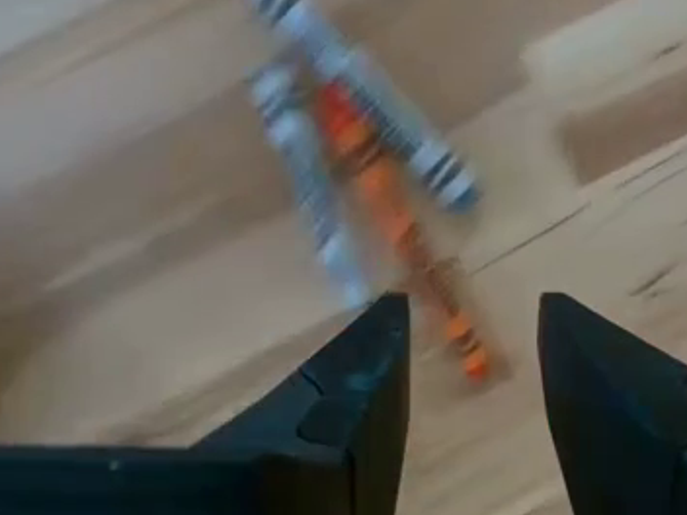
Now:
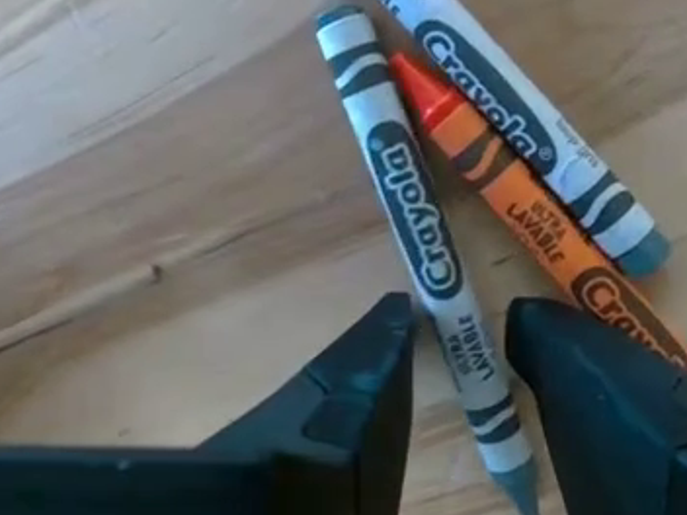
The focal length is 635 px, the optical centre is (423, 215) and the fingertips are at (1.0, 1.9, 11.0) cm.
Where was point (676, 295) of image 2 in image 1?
[476, 226]
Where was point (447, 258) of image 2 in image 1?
[333, 221]
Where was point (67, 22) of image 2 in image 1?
[69, 77]
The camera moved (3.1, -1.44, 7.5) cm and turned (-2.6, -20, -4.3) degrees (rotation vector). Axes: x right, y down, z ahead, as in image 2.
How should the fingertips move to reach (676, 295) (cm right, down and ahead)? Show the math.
In image 1: (476, 226)
Lens distortion: small
With the camera's turn undone = (476, 226) rotated by (2.6, 20, 4.3) degrees = (716, 210)
Parallax in y = 210 - 295 = -85 px
Pixels from centre = 210 - 215 = -5 px
Depth = (focal length × move down - pixels from centre × move ahead) / parallax = (635 × (-1.44) - (-5) × 7.5) / (-85) = (-914.4 - (-37.5)) / (-85) = -876.9 / (-85) = 10.3 cm
Right of the camera = (x - centre x) × depth / focal length = (676 - 423) × 10.3 / 635 = 4.1 cm
Down from the camera = (y - centre y) × depth / focal length = (295 - 215) × 10.3 / 635 = 1.3 cm
Offset = (right, down, depth) - fingertips = (4.1, 1.3, 10.3) - (1.0, 1.9, 11.0) = (3.1, -0.6, -0.7) cm
Between the fingers? maybe
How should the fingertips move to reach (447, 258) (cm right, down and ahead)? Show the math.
In image 1: (333, 221)
Lens distortion: small
With the camera's turn undone = (333, 221) rotated by (2.6, 20, 4.3) degrees = (558, 193)
Parallax in x = 558 - 447 = 111 px
Pixels from centre = 558 - 423 = 135 px
Depth = (focal length × move right - pixels from centre × move ahead) / parallax = (635 × 3.1 - 135 × 7.5) / 111 = (1968.5 - 1012.5) / 111 = 956 / 111 = 8.6 cm
Right of the camera = (x - centre x) × depth / focal length = (447 - 423) × 8.6 / 635 = 0.3 cm
Down from the camera = (y - centre y) × depth / focal length = (258 - 215) × 8.6 / 635 = 0.6 cm
Offset = (right, down, depth) - fingertips = (0.3, 0.6, 8.6) - (1.0, 1.9, 11.0) = (-0.7, -1.3, -2.4) cm
Between the fingers? no
